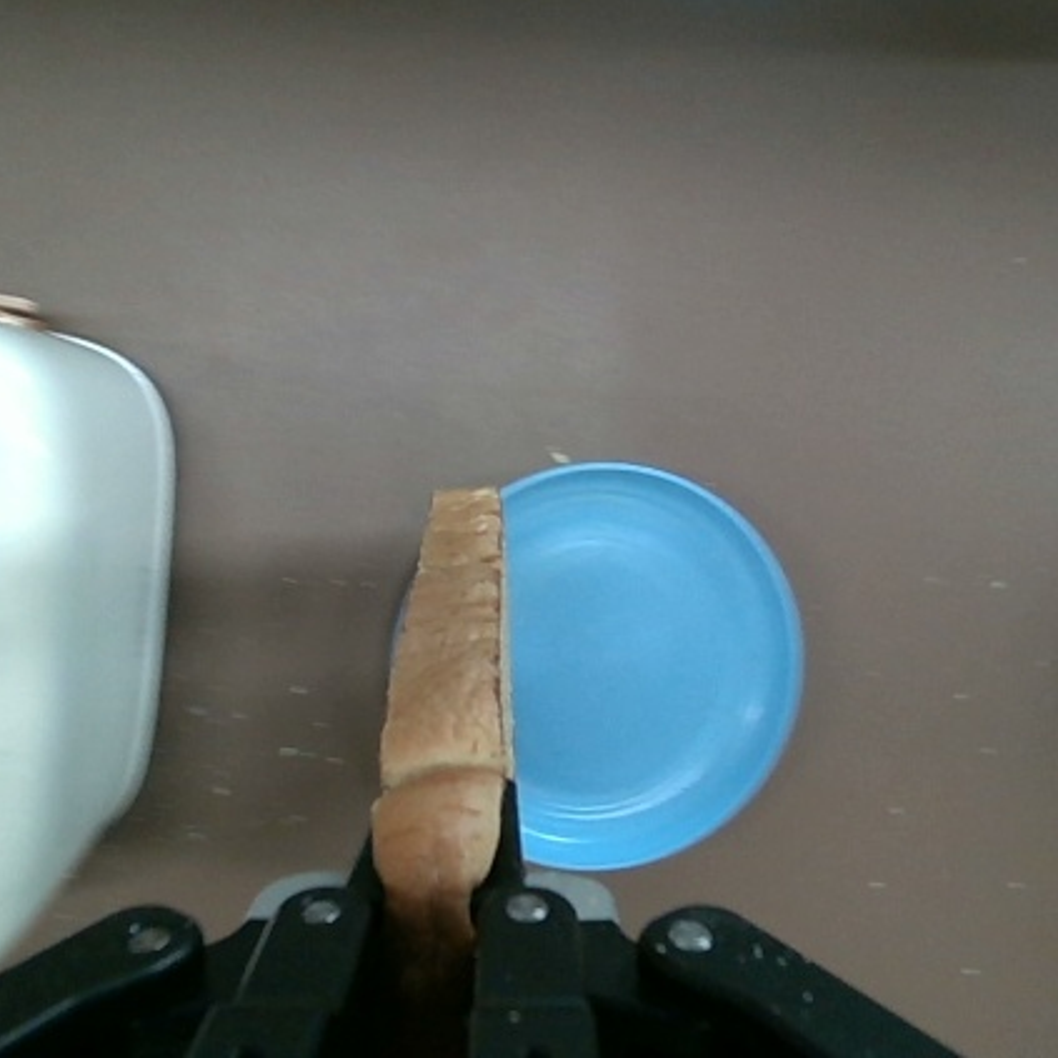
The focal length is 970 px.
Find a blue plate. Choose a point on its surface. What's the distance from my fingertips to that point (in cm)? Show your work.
Where the fingertips would meet: pixel (448, 835), depth ~ 16.4 cm
Blue plate: pixel (701, 659), depth ~ 49.0 cm
Ahead = object depth - fingertip depth = 49.0 - 16.4 = 32.6 cm
Right of the fingertips ~ 10.8 cm
Down from the fingertips ~ 3.4 cm
Straight-line distance = sqrt(ahead**2 + right**2 + down**2) = sqrt(32.6**2 + 10.8**2 + 3.4**2) = 34.5 cm
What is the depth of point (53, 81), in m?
0.440
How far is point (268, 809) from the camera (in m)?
0.468
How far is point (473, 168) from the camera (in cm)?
47.0
